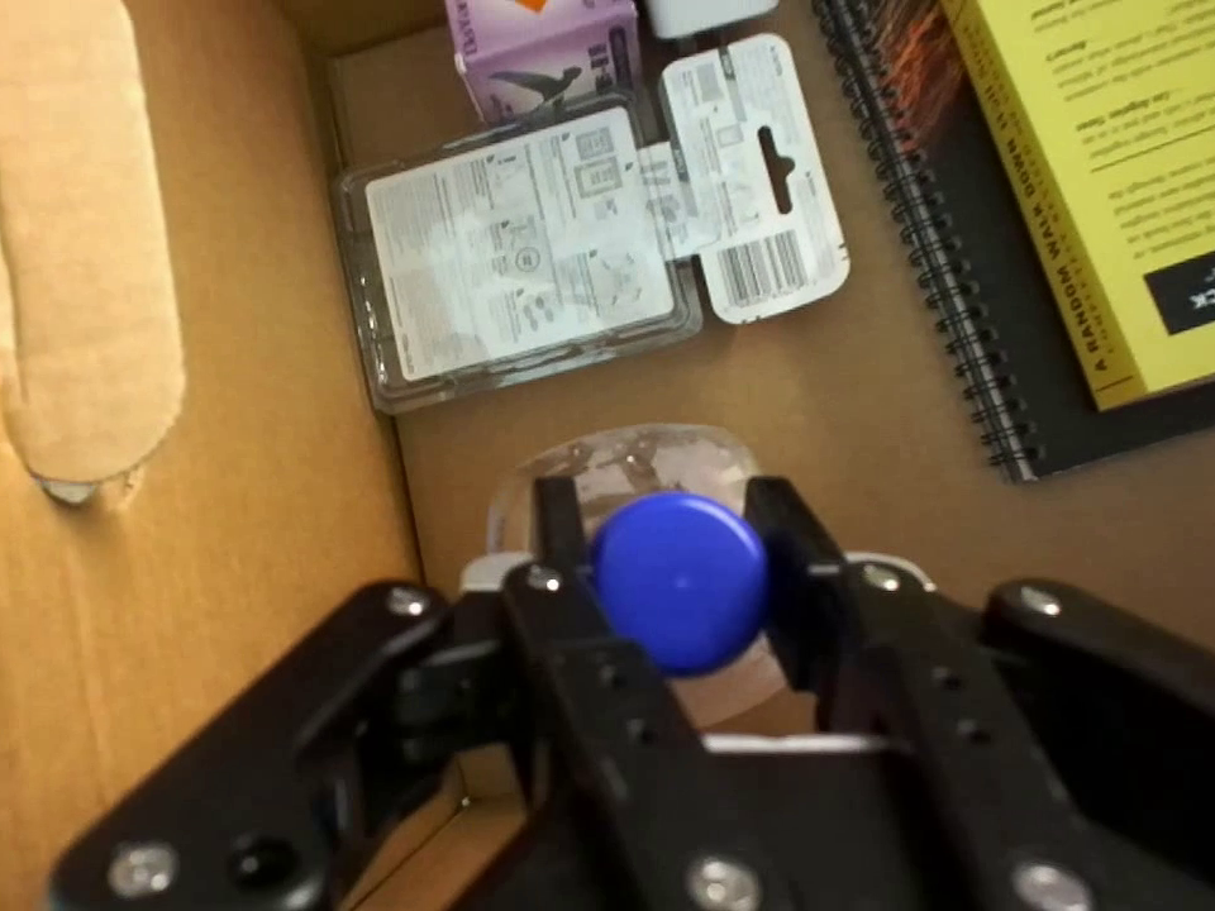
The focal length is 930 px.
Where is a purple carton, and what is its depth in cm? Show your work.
Position in the image: (547, 56)
Endpoints: (456, 62), (639, 62)
Span in pixels = 639 − 456 = 183 px
Actual span ≈ 6.6 cm
Depth = focal length × actual span / span in pixels = 930 × 6.6 / 183 = 33.5 cm
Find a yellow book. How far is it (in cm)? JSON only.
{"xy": [1190, 177], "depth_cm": 27.8}
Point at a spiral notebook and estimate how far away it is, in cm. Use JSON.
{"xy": [1028, 418], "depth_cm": 30.8}
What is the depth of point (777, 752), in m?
0.097
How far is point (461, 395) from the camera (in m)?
0.345
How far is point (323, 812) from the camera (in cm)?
9.3
